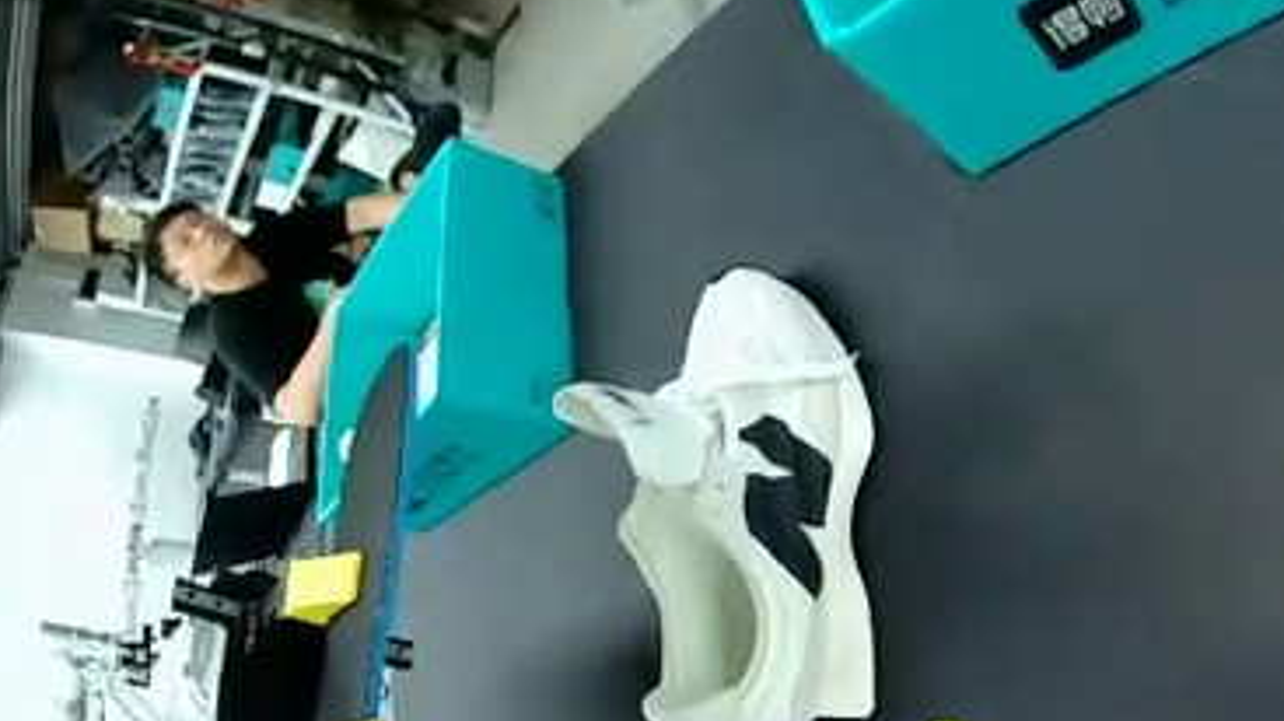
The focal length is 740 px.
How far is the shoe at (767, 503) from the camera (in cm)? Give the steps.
True size ≈ 14.0 cm
Endpoints: (625, 545), (863, 476)
Apparent size = √((863 - 625)² + (545 - 476)²) = 248 px
Depth = focal length × true size / apparent size = 740 × 14.0 / 248 = 41.8 cm
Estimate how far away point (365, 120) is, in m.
3.02
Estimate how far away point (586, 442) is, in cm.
64.1
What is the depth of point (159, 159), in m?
2.90
